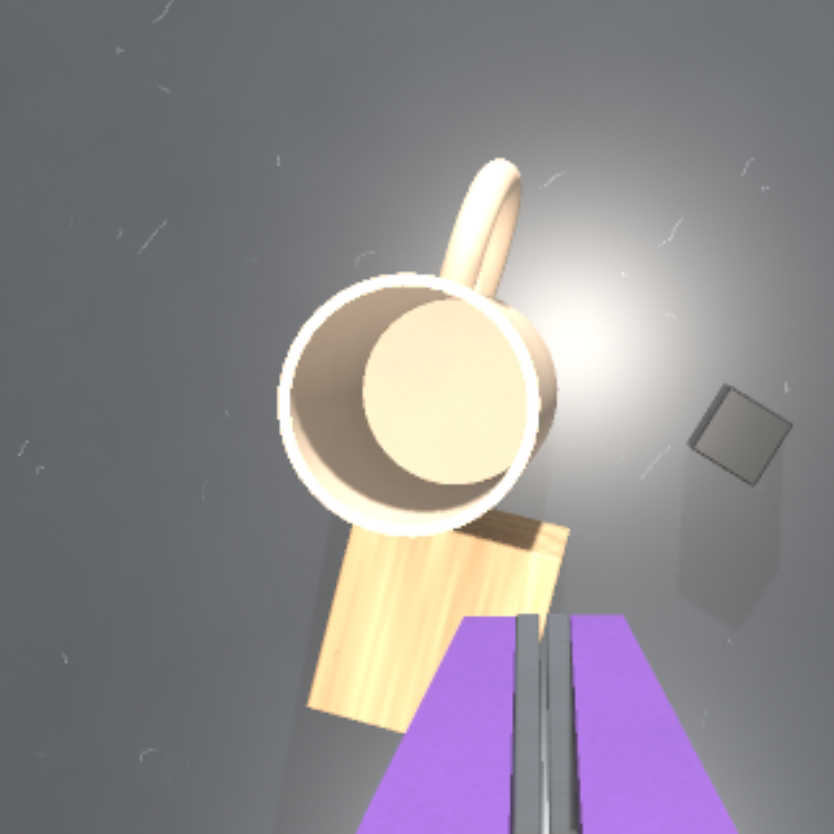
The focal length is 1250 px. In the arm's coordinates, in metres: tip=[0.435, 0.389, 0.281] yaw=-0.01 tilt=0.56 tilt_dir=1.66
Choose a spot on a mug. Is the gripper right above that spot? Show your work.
Mug: at (423, 384)
Where the gripper would land: (592, 452)
Gap right in the image ~ -0.053 m
Gap up in the image ~ 0.023 m
Image right, in the arm's axes = (cos(yaw), sin(yaw)) = (cos(-0.01), sin(-0.01)) = (1.000, -0.010)
Image up, in the arm's axes = (-sin(yaw), cos(yaw)) = (0.010, 1.000)
Move = gap right * image right + gap up * image up = -0.053 * (1.000, -0.010) + 0.023 * (0.010, 1.000) = (-0.053, 0.024) m
Target = tip + move = (0.435, 0.389) + (-0.053, 0.024) = (0.382, 0.413) m
Length of the move = sqrt((-0.053)**2 + 0.024**2) = 0.058 m
Lined up (within 0.02 m)? 0.058 >= 0.02, so no
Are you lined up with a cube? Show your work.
Cube: at (423, 607)
Where the gripper would land: (592, 452)
Gap right in the image ~ -0.046 m
Gap up in the image ~ -0.037 m
Image right, in the arm's axes = (cos(yaw), sin(yaw)) = (cos(-0.01), sin(-0.01)) = (1.000, -0.010)
Image up, in the arm's axes = (-sin(yaw), cos(yaw)) = (0.010, 1.000)
Move = gap right * image right + gap up * image up = -0.046 * (1.000, -0.010) + (-0.037) * (0.010, 1.000) = (-0.046, -0.037) m
Target = tip + move = (0.435, 0.389) + (-0.046, -0.037) = (0.389, 0.352) m
Length of the move = sqrt((-0.046)**2 + (-0.037)**2) = 0.059 m
Lined up (within 0.02 m)? 0.059 >= 0.02, so no
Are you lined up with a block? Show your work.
Block: at (739, 433)
Where the gripper would land: (592, 452)
Gap right in the image ~ 0.045 m
Gap up in the image ~ 0.007 m
Image right, in the arm's axes = (cos(yaw), sin(yaw)) = (cos(-0.01), sin(-0.01)) = (1.000, -0.010)
Image up, in the arm's axes = (-sin(yaw), cos(yaw)) = (0.010, 1.000)
Move = gap right * image right + gap up * image up = 0.045 * (1.000, -0.010) + 0.007 * (0.010, 1.000) = (0.045, 0.007) m
Target = tip + move = (0.435, 0.389) + (0.045, 0.007) = (0.480, 0.396) m
Length of the move = sqrt(0.045**2 + 0.007**2) = 0.046 m
Lined up (within 0.02 m)? 0.046 >= 0.02, so no
